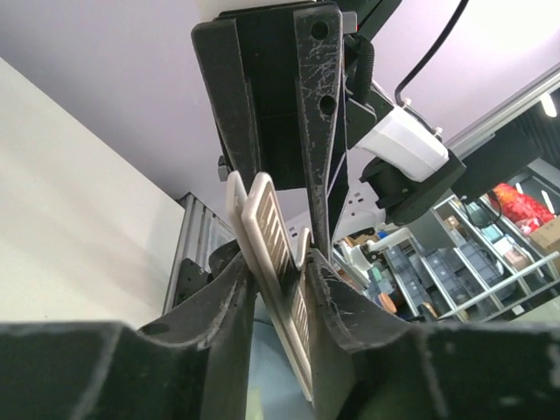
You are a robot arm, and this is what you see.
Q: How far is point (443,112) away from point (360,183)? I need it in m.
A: Looks like 0.366 meters.
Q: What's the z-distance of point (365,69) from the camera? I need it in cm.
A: 28.8 centimeters from the camera.
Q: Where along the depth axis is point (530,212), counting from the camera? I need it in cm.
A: Maybe 381.1 centimeters.
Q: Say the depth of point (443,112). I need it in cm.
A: I'd say 78.0 centimeters.
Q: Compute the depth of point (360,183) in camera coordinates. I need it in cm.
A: 54.3 centimeters from the camera.
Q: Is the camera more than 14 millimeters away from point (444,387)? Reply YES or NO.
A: YES
